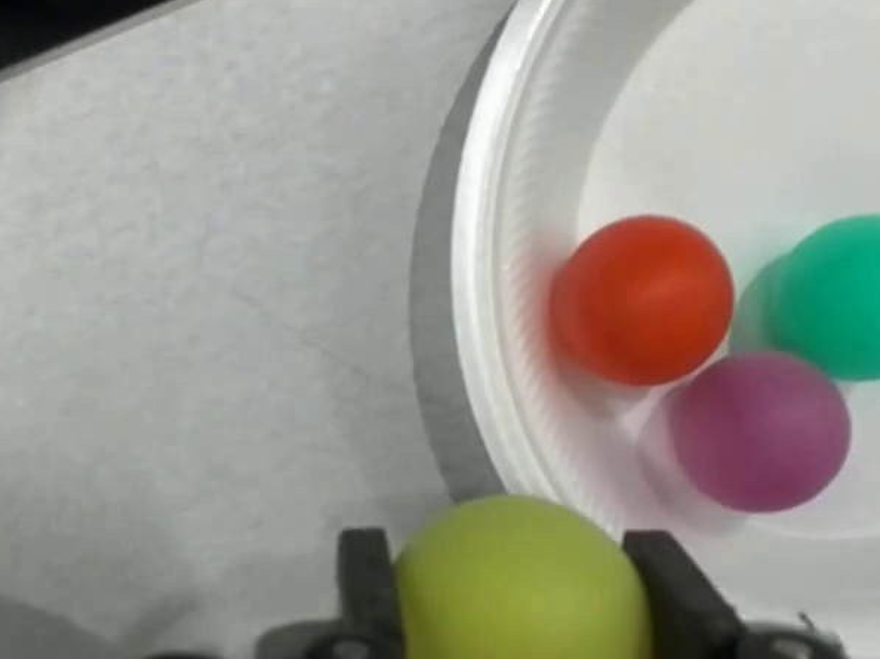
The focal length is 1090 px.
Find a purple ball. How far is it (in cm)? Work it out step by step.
Location: (759, 433)
Edges: (723, 358), (797, 506)
Size in pixels = sqrt((797 - 723)**2 + (506 - 358)**2) = 165 px
Real size ~ 3.8 cm
Depth = focal length * real size / size in pixels = 1090 * 3.8 / 165 = 25.1 cm
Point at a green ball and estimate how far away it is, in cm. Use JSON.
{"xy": [865, 296], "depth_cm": 24.6}
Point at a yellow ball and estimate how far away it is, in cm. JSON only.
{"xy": [525, 650], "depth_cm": 14.7}
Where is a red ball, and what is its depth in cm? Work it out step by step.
Location: (643, 299)
Edges: (540, 306), (734, 300)
Size in pixels = sqrt((734 - 540)**2 + (306 - 300)**2) = 194 px
Real size ~ 4.4 cm
Depth = focal length * real size / size in pixels = 1090 * 4.4 / 194 = 24.7 cm
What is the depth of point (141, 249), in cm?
26.3
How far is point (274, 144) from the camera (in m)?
0.26
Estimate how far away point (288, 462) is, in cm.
27.6
